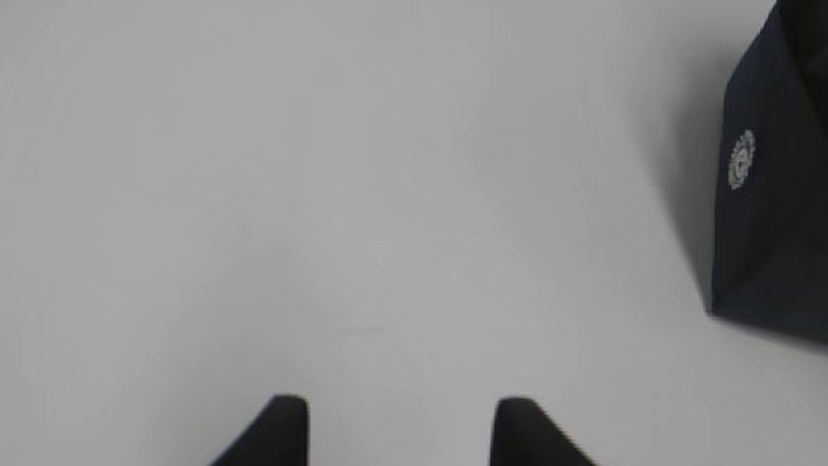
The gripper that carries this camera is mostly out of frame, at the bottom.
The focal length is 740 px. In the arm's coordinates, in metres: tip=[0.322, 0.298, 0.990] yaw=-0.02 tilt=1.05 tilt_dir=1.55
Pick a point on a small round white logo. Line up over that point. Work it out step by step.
Small round white logo: pixel (741, 157)
Going straight down, the gripper lands: below the image
Offset right in the image ≈ 0.199 m
Offset up in the image ≈ 0.254 m
Image right, in the arm's axes = (cos(yaw), sin(yaw)) = (cos(-0.02), sin(-0.02)) = (1.000, -0.020)
Image up, in the arm's axes = (-sin(yaw), cos(yaw)) = (0.020, 1.000)
Move = offset right * image right + offset up * image up = 0.199 * (1.000, -0.020) + 0.254 * (0.020, 1.000) = (0.204, 0.250) m
Target = tip + move = (0.322, 0.298) + (0.204, 0.250) = (0.526, 0.548) m
Distance to move = sqrt(0.204^2 + 0.250^2) = 0.323 m
Lined up before the move (within 0.02 m)? 0.323 >= 0.02, so no
